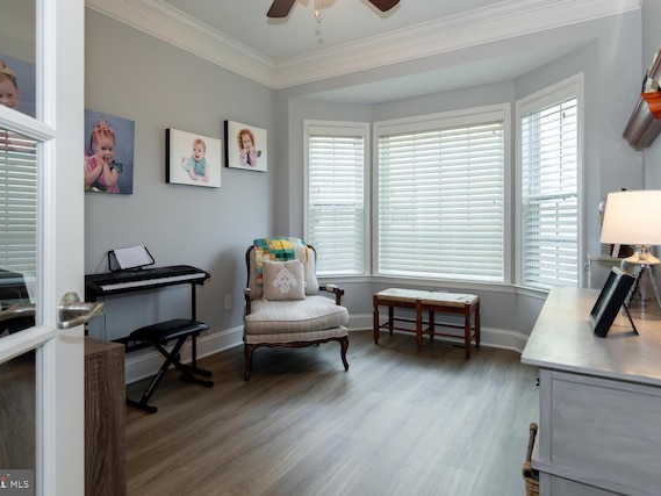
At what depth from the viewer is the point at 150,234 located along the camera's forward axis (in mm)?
3104

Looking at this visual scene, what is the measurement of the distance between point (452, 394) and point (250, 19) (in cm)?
333

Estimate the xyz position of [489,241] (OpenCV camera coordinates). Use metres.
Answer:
(1.58, -0.07, 3.96)

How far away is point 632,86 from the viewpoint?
282 cm

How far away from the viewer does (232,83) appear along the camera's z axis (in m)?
3.83

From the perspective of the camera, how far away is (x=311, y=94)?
4185mm

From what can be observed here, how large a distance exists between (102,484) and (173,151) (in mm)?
2497

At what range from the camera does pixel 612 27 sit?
9.40 ft

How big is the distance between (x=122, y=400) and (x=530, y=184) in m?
3.58

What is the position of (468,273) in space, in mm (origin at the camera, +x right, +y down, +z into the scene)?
(1417, 262, 4090)

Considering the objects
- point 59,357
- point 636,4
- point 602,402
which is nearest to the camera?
point 59,357

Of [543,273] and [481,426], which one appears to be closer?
[481,426]

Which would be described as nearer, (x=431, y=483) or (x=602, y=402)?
(x=602, y=402)

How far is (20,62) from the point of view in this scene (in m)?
0.69

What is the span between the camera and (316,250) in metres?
4.50

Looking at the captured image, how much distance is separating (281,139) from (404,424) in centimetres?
313

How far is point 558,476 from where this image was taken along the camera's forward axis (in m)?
1.12

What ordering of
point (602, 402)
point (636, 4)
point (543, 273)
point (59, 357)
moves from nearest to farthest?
1. point (59, 357)
2. point (602, 402)
3. point (636, 4)
4. point (543, 273)

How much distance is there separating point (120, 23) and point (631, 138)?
357 cm

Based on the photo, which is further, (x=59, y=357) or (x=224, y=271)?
(x=224, y=271)

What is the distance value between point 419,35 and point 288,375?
3114mm

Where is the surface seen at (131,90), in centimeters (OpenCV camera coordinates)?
(-149, -118, 296)

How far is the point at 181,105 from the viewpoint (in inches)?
131
